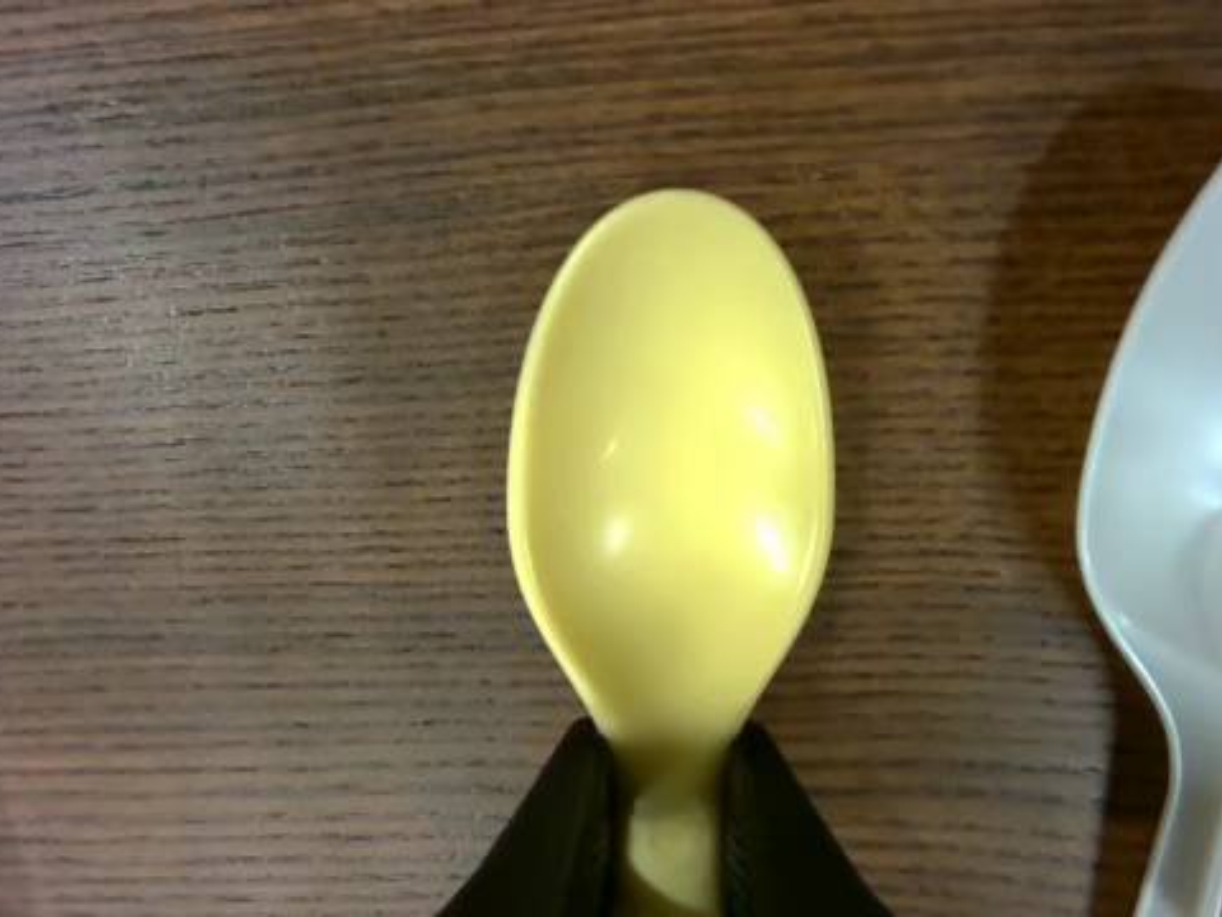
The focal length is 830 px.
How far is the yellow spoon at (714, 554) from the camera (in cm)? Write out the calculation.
Real size ~ 3.3 cm
Edge pixels: (512, 554), (826, 554)
Size in pixels = 826 - 512 = 314 px
Distance from the camera = focal length * real size / size in pixels = 830 * 3.3 / 314 = 8.7 cm
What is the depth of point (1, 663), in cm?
10.5
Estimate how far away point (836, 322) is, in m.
0.09
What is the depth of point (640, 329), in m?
0.08
